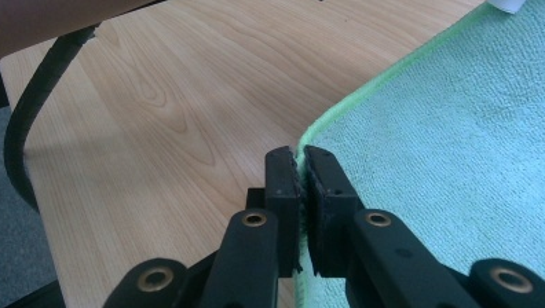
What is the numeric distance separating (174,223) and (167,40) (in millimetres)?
212

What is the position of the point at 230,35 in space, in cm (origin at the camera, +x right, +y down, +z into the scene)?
(-4.3, -12.2, 30.5)

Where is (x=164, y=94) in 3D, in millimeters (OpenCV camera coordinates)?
(-89, -50, 246)

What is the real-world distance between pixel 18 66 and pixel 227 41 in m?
0.199

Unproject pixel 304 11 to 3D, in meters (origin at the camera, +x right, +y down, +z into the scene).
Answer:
(0.036, -0.158, 0.331)

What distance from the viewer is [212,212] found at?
0.174m

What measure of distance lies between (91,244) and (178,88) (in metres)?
0.138

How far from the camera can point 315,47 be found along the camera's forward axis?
28.3cm

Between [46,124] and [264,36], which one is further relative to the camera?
[264,36]

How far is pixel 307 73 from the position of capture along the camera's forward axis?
25.7 centimetres

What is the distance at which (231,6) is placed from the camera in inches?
13.75

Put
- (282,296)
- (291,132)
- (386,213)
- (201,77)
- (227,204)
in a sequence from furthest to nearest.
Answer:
(201,77)
(291,132)
(227,204)
(282,296)
(386,213)

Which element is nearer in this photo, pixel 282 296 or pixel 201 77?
pixel 282 296

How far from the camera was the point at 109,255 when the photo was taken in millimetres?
159

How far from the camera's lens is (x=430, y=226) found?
0.161 metres

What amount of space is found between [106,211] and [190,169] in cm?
5.4

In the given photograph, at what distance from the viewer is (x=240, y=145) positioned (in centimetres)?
20.7

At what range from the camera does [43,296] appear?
276 mm

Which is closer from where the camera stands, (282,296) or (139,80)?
(282,296)

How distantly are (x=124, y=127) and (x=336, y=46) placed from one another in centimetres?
20.0

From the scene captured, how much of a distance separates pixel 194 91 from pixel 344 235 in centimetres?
20.3

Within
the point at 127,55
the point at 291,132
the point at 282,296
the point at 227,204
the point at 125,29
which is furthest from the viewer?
the point at 125,29

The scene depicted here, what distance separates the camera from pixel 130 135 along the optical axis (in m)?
0.217
